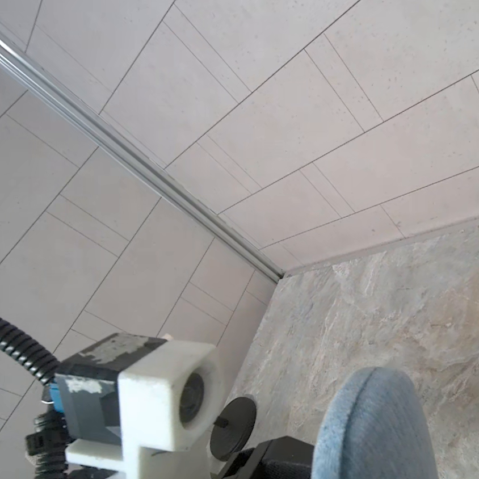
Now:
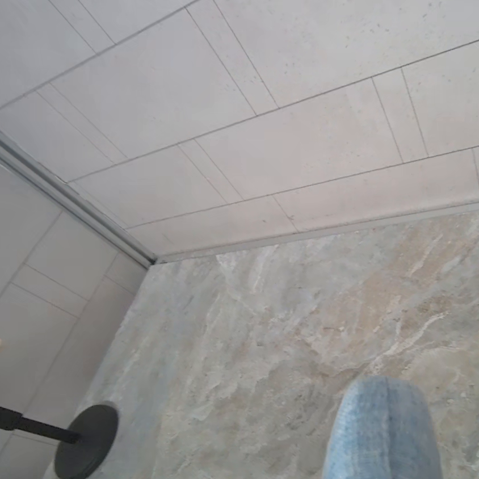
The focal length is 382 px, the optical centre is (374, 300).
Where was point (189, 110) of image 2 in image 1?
[308, 137]
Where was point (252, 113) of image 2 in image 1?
[360, 130]
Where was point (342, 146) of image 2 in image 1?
[443, 147]
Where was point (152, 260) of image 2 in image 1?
[280, 275]
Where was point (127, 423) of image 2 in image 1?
[263, 413]
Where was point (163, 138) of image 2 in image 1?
[288, 165]
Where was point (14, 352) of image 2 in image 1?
hidden
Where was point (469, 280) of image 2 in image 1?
out of view
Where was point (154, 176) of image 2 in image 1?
[282, 199]
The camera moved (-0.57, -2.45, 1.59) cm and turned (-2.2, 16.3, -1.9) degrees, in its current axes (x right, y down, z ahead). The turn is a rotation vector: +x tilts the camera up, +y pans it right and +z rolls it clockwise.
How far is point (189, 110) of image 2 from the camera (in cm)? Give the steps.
Same point in image 1: (308, 137)
Lens distortion: small, but non-square pixels can throw off triangulation
Depth by eye ≈ 52.6 cm
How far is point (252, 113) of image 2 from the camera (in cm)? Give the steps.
Same point in image 1: (360, 130)
Lens distortion: small, but non-square pixels can throw off triangulation
Depth by eye ≈ 51.2 cm
